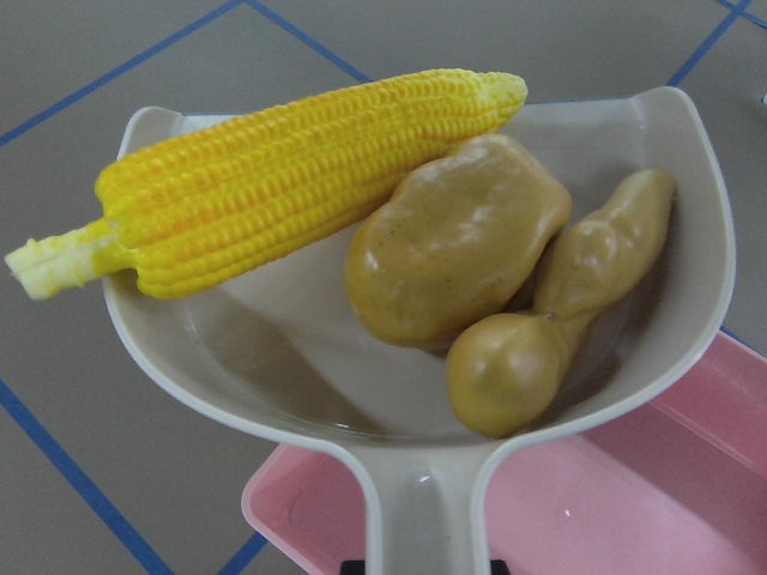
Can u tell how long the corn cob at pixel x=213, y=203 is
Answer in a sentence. The physical length of the corn cob at pixel x=213, y=203 comes to roughly 19.3 cm.
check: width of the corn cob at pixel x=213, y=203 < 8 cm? Yes
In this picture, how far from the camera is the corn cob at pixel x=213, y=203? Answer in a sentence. The distance from the camera to the corn cob at pixel x=213, y=203 is 17.6 cm.
